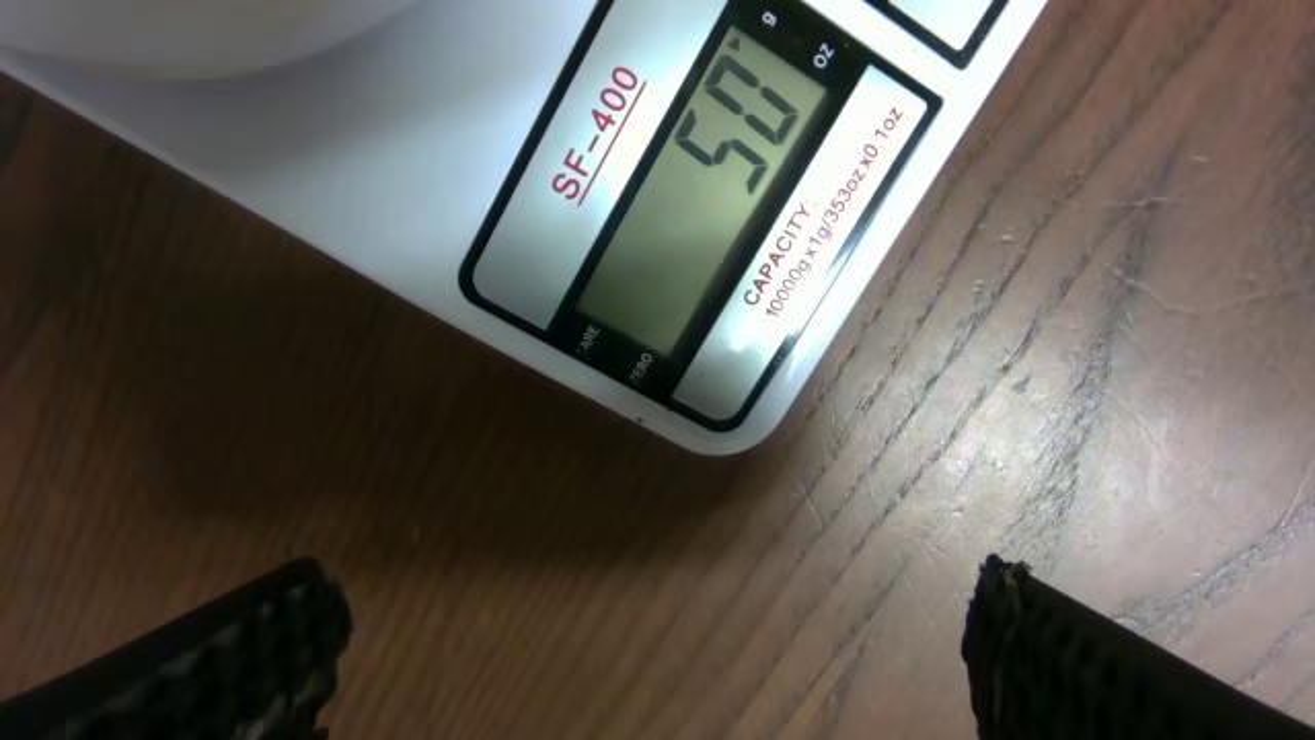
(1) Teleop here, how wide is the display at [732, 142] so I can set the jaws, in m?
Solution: It's about 0.019 m across.
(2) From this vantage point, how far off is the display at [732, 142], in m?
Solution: The depth is 0.112 m.
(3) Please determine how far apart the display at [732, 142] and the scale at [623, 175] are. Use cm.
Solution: Just about 1.9 cm.
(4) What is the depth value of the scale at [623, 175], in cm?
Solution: Roughly 11.2 cm.
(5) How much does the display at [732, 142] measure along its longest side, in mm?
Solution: 52 mm.
